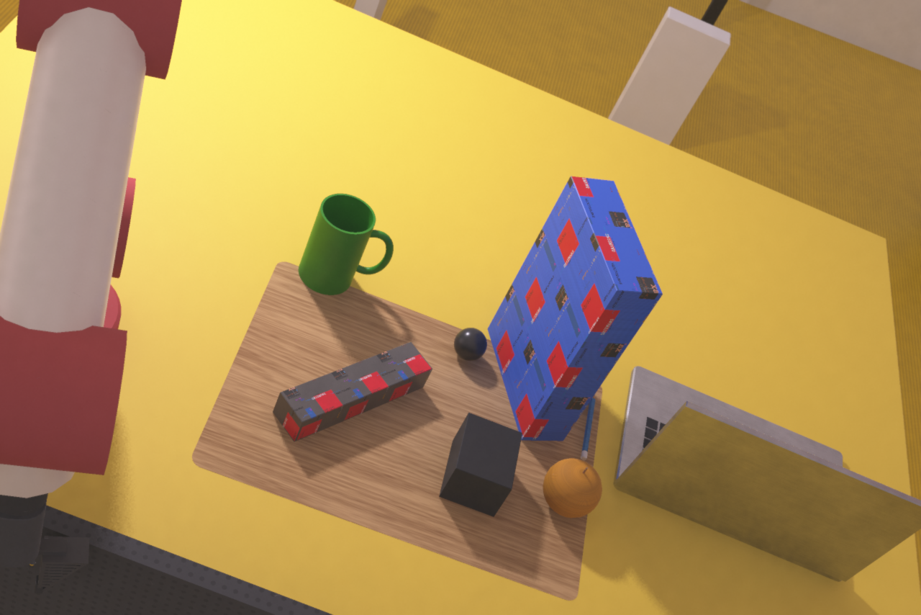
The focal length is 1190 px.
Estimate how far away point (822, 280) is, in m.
1.93
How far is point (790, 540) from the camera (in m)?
1.46
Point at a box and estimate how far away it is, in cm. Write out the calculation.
Pixel: (481, 464)
Edges: (466, 506), (497, 423)
Span in the image = √((497 - 466)² + (506 - 423)²) = 89 px
Actual span ≈ 10.2 cm
Distance from the camera = focal length × actual span / span in the image = 1190 × 10.2 / 89 = 136.4 cm
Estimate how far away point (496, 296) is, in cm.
163.7
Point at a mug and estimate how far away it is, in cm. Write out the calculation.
Pixel: (340, 248)
Edges: (333, 295), (366, 203)
Span in the image = √((366 - 333)² + (295 - 203)²) = 98 px
Actual span ≈ 12.5 cm
Distance from the camera = focal length × actual span / span in the image = 1190 × 12.5 / 98 = 151.8 cm
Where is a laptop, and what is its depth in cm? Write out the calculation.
Pixel: (755, 480)
Edges: (622, 425), (899, 543)
Span in the image = √((899 - 622)² + (543 - 425)²) = 301 px
Actual span ≈ 35.9 cm
Distance from the camera = focal length × actual span / span in the image = 1190 × 35.9 / 301 = 141.9 cm
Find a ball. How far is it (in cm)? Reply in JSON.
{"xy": [470, 343], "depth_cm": 150.5}
